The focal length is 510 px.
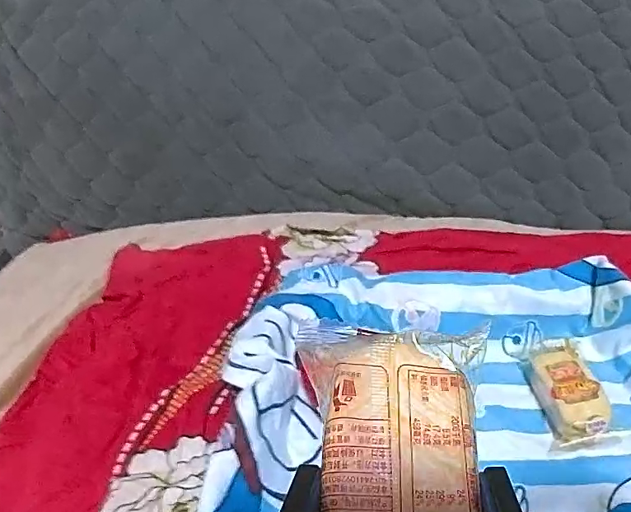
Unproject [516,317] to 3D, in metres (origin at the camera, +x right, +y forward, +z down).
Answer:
(0.151, 0.364, 0.044)

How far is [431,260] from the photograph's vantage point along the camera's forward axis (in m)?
0.484

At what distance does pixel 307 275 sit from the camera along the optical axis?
16.20 inches

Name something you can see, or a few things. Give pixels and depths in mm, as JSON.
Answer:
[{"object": "small yellow snack", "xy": [570, 393], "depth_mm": 293}, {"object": "red blanket", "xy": [28, 485], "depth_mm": 293}, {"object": "bread pack", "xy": [403, 509], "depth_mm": 97}]

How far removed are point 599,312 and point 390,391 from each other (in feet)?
1.001

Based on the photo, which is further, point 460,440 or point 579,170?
point 579,170

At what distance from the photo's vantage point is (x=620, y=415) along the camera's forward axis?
28.7 centimetres

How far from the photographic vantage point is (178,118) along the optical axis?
567 millimetres

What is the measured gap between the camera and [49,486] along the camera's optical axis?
0.292 m

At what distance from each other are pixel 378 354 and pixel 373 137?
1.586 feet

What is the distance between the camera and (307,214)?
23.62 inches

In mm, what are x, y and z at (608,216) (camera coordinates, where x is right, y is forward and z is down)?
(376, 588, -65)

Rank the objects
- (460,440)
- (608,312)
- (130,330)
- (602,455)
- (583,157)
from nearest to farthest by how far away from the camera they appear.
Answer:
1. (460,440)
2. (602,455)
3. (608,312)
4. (130,330)
5. (583,157)

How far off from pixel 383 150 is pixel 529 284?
0.272 metres

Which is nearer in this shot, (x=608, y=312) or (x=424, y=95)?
(x=608, y=312)

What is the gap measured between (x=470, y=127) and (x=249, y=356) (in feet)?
1.250

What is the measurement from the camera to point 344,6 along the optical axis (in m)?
0.503

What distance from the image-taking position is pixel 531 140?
0.559m
